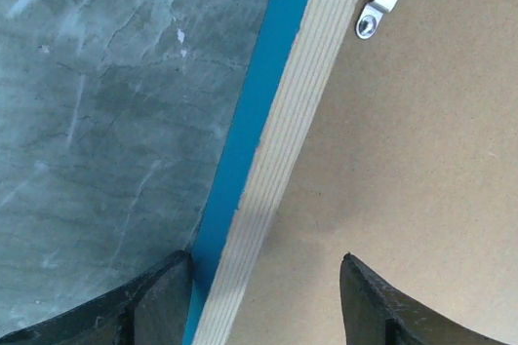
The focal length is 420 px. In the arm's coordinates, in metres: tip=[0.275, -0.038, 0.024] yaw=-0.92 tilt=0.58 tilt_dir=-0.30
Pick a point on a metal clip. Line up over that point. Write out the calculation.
Metal clip: pixel (379, 6)
Going straight down, the gripper lands at: (262, 257)
Gap right in the picture ≈ 0.041 m
Gap up in the picture ≈ 0.080 m
Picture right, in the arm's axes = (cos(yaw), sin(yaw)) = (cos(-0.92), sin(-0.92)) = (0.606, -0.796)
Picture up, in the arm's axes = (-sin(yaw), cos(yaw)) = (0.796, 0.606)
Move = gap right · picture right + gap up · picture up = 0.041 · (0.606, -0.796) + 0.080 · (0.796, 0.606) = (0.089, 0.016) m
Target = tip + move = (0.275, -0.038) + (0.089, 0.016) = (0.364, -0.022) m
Length of the move = √(0.089² + 0.016²) = 0.090 m
Lined up to begin with (within 0.02 m)? 0.090 ≥ 0.02, so no
